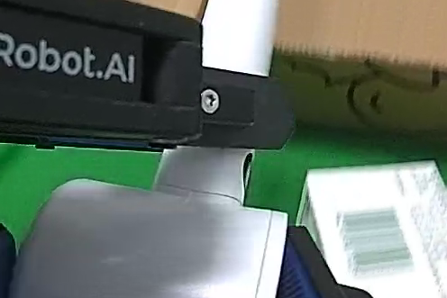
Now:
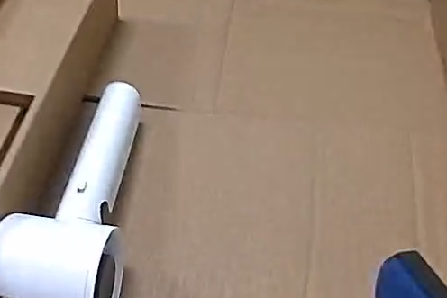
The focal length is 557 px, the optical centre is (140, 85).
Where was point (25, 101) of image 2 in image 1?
out of view
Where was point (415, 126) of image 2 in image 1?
out of view
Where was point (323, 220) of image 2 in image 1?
out of view
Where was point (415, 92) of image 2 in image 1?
out of view
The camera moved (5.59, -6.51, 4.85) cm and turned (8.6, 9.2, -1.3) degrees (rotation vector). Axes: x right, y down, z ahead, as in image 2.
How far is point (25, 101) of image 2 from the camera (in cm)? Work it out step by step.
Match in image 1: out of view, so can't triangulate
Estimated depth ≈ 31.9 cm
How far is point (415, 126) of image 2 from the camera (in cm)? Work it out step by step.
Match in image 1: out of view, so can't triangulate
Estimated depth ≈ 32.6 cm
